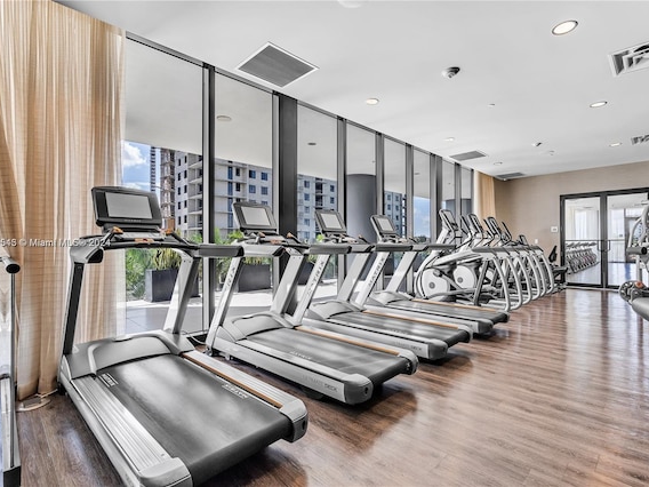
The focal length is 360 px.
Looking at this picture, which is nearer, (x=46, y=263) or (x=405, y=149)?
(x=46, y=263)

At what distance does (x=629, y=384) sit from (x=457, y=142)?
193 inches

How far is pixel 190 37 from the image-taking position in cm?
331

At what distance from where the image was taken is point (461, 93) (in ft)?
14.8

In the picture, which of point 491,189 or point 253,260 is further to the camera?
point 491,189

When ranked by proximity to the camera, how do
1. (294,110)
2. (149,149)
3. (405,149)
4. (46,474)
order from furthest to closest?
(405,149), (294,110), (149,149), (46,474)

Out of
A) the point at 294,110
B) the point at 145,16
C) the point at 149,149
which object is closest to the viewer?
the point at 145,16

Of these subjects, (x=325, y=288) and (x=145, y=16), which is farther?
(x=325, y=288)

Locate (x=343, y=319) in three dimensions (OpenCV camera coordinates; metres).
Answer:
(0.22, 0.87, 4.15)

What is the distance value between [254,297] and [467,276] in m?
3.66

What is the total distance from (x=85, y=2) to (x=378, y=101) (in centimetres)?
324

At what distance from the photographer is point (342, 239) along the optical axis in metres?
4.12

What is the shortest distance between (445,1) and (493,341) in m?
3.34

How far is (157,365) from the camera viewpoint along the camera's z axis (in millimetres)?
2596

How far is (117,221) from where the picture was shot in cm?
246

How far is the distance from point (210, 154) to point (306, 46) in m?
1.49

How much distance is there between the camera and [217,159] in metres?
4.32

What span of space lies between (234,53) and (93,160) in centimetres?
167

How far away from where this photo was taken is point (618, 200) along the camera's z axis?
8552 mm

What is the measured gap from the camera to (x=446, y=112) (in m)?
5.18

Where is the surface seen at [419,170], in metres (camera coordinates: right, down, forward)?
(2.16, -1.64, 8.15)

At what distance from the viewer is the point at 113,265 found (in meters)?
3.07

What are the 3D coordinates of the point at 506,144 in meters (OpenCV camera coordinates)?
(3.44, -1.86, 6.77)
